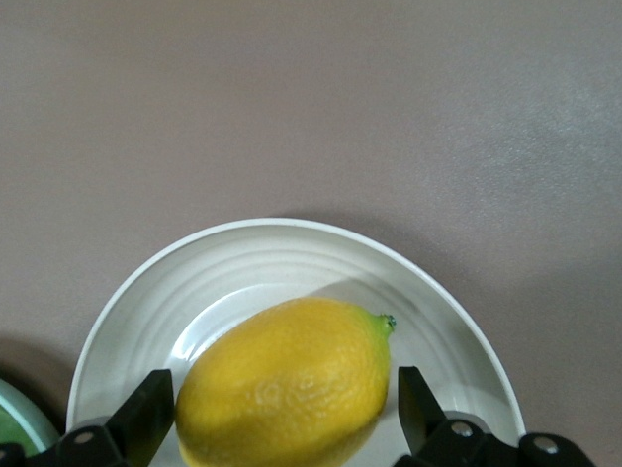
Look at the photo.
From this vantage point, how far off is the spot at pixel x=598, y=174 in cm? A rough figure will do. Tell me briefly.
I'd say 15 cm.

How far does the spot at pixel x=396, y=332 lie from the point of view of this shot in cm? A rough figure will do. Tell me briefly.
That's 16 cm.

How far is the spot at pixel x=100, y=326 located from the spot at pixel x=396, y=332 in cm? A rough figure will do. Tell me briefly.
Somewhere around 13 cm.

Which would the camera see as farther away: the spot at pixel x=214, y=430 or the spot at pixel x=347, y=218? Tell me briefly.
The spot at pixel x=347, y=218, it's more distant.

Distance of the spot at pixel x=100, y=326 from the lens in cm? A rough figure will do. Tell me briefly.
About 17 cm.

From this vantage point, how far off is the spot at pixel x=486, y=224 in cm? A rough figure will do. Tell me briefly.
16 cm, roughly.

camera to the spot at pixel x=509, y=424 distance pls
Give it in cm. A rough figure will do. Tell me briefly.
Close to 15 cm.

